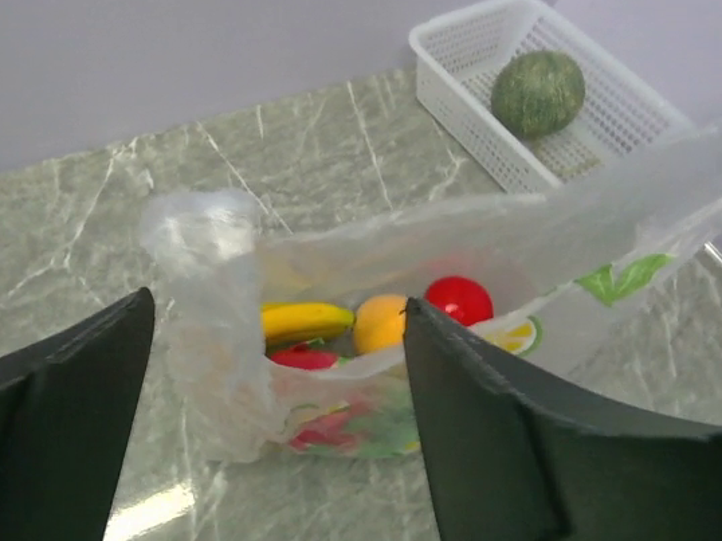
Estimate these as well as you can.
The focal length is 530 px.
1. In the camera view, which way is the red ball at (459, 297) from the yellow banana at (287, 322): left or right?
right
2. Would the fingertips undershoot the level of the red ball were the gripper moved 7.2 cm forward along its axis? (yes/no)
Yes
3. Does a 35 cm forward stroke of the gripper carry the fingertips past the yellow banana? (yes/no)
Yes
